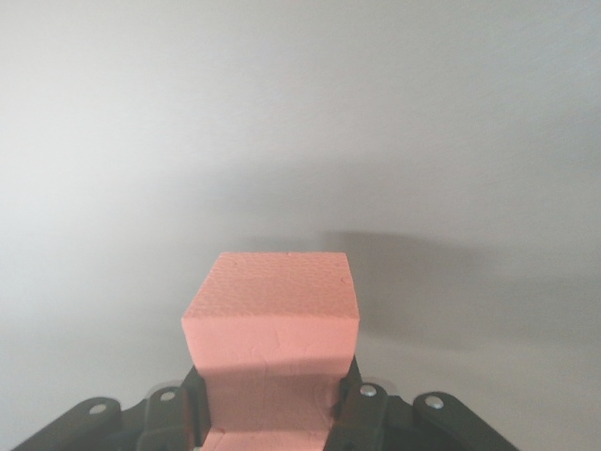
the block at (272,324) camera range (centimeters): 12.1
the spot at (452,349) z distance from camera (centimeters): 23.0
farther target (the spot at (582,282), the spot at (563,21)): spot at (582,282)
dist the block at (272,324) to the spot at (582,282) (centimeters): 17.9
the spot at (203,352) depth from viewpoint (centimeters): 12.5
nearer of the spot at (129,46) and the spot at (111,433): spot at (111,433)
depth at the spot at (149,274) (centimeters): 26.3
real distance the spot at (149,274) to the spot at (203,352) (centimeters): 15.8
